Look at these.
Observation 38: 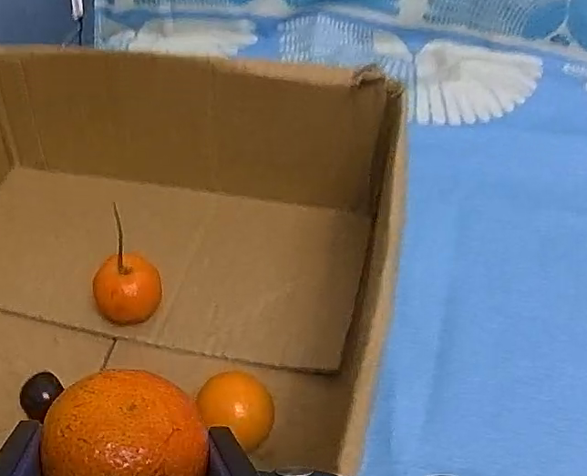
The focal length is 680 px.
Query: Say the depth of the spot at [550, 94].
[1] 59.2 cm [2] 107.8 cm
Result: 1
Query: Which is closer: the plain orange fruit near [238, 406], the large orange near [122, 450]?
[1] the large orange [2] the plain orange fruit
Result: 1
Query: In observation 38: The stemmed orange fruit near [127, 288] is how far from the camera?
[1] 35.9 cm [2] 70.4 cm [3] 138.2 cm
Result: 1
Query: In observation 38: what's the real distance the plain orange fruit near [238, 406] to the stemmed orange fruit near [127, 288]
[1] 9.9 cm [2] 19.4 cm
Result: 1
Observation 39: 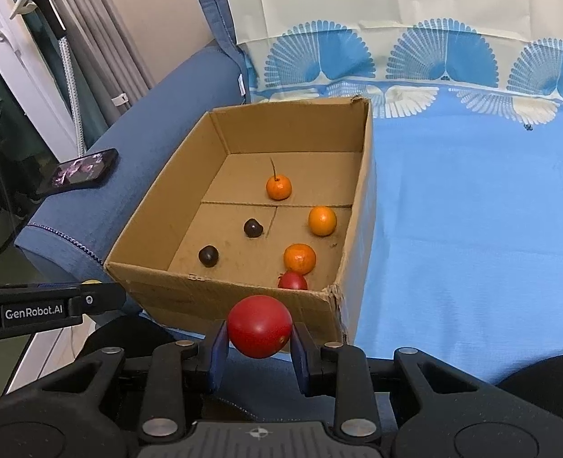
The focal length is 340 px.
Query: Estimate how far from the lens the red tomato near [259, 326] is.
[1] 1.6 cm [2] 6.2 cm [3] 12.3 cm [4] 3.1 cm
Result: 3
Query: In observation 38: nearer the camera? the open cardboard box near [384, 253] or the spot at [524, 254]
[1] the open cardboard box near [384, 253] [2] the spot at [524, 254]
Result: 1
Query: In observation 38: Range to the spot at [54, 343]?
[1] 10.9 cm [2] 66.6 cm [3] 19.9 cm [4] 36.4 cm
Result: 4
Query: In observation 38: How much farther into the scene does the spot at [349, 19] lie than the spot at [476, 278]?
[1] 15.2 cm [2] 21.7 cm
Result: 2
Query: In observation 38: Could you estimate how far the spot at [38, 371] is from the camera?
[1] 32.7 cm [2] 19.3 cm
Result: 1
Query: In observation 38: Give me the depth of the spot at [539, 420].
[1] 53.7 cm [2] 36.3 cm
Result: 2
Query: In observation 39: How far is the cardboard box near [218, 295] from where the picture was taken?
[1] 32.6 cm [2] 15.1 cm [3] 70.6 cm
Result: 1
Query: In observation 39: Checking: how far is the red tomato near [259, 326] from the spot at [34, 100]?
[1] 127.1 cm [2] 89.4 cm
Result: 1
